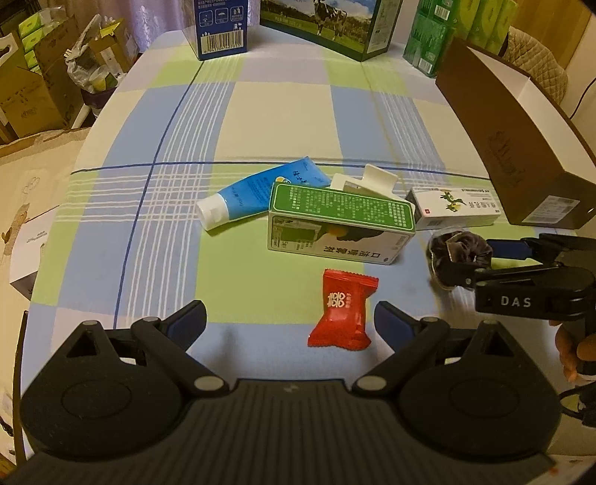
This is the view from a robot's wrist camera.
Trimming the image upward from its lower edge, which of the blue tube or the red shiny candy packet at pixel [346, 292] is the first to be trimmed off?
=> The red shiny candy packet
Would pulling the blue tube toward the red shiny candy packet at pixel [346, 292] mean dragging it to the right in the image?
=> Yes
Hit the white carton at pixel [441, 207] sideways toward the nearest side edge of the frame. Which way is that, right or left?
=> Right
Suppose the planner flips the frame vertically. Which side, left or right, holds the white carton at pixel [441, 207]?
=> Right
